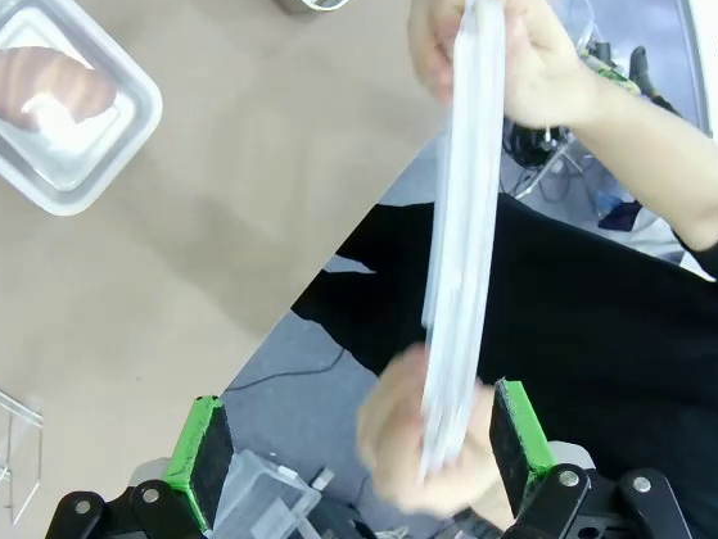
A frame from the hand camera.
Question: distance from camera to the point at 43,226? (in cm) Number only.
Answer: 35.3

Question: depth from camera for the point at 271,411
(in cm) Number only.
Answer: 167.8

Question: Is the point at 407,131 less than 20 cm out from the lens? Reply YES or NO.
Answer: NO

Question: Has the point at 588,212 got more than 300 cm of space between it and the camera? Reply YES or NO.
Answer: NO

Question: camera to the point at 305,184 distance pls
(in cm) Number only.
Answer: 49.9

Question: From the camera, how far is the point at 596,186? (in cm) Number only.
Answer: 238.2

